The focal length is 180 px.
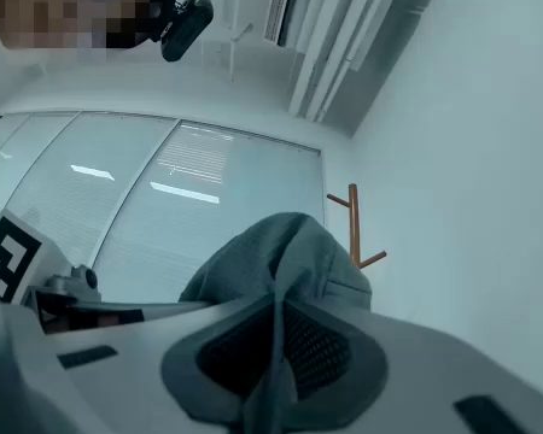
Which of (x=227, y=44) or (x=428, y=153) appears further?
(x=227, y=44)

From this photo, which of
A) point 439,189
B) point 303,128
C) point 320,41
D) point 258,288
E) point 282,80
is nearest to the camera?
point 258,288

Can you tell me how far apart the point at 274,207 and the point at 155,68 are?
2.045m

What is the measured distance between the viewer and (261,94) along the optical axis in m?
1.407

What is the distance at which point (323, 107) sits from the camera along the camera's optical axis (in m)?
1.259

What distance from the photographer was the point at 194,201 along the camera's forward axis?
843 millimetres

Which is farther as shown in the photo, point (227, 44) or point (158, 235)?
point (227, 44)

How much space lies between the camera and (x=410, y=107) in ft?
2.309

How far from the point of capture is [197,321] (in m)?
0.073

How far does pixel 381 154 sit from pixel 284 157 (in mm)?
601

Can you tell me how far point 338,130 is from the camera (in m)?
1.376

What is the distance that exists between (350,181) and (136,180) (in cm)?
124.8

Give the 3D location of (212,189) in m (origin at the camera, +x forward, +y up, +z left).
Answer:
(0.896, 0.135, 0.297)

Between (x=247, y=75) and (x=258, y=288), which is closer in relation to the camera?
(x=258, y=288)

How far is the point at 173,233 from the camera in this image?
29.50 inches

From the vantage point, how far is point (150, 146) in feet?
3.079

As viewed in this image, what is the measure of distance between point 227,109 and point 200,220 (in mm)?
918

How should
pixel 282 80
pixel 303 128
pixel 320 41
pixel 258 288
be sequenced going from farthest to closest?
pixel 282 80, pixel 303 128, pixel 320 41, pixel 258 288

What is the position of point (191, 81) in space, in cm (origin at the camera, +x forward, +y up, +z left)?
(134.5, 122.5, 74.9)

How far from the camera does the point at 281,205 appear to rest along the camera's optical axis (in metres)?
0.940

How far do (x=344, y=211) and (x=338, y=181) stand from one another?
220mm

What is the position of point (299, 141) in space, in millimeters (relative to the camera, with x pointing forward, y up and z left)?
(1176, 517, -193)

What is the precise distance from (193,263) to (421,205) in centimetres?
98.0
